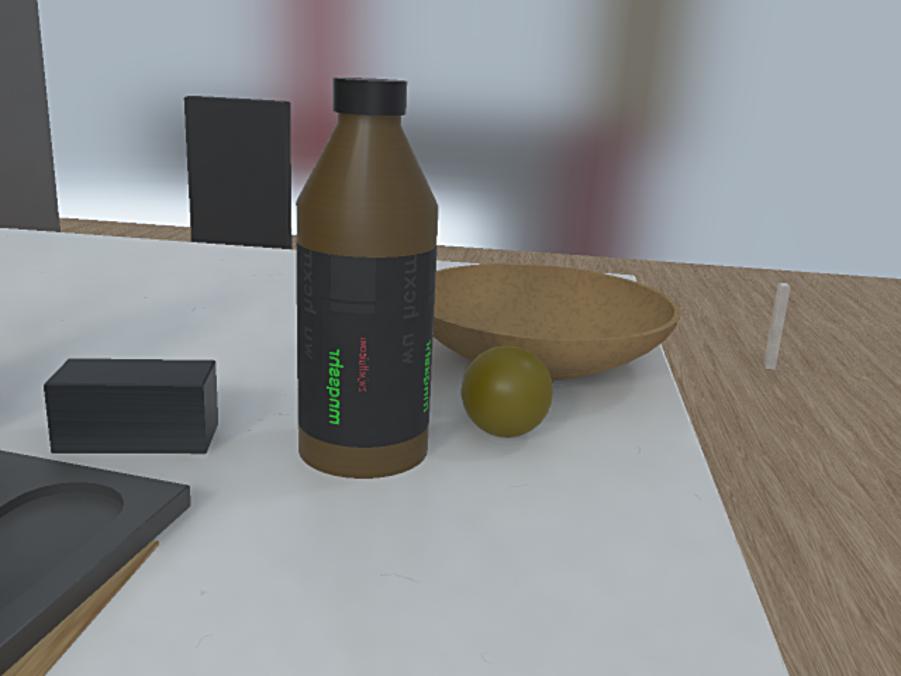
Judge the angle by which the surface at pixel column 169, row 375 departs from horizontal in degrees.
~0 degrees.

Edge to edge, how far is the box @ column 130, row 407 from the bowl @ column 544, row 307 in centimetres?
~11.8 centimeters.

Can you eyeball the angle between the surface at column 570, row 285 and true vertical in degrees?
~33 degrees.

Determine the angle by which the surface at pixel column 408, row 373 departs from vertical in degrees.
~0 degrees.

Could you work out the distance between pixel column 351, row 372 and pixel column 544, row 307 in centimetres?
~24.4 centimeters.

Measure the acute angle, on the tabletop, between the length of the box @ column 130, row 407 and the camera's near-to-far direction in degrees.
~84 degrees.

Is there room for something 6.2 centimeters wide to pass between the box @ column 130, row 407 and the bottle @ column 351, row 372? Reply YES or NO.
NO.

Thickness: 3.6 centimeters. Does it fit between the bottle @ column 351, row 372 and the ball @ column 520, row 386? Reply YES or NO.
NO.

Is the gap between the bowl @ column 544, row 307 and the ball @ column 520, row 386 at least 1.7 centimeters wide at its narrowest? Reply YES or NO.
NO.

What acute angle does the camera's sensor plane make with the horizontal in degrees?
~71 degrees.

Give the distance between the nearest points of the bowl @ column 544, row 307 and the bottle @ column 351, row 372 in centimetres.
~4.7 centimeters.

